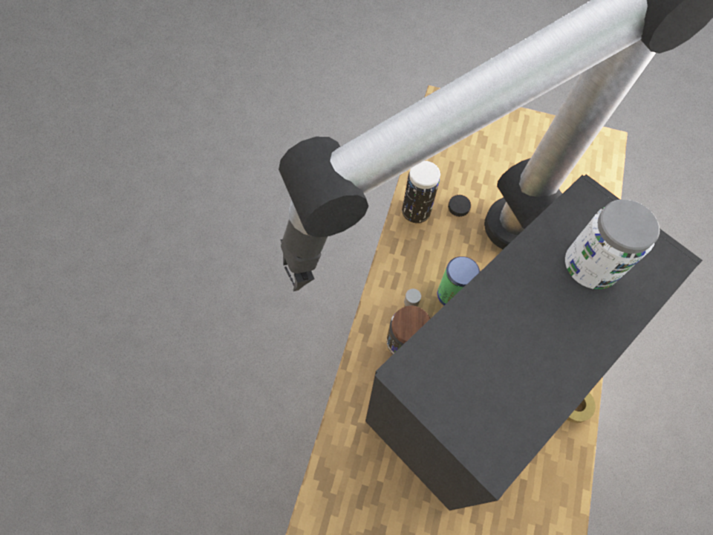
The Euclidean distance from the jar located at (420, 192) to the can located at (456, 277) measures 19.8 cm.
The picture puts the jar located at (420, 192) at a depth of 112.7 cm.
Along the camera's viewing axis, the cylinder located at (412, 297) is 112.9 cm out.
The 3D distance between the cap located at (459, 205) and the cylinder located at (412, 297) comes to 26.5 cm.
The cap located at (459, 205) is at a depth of 125.1 cm.
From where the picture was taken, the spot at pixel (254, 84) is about 229.5 cm away.
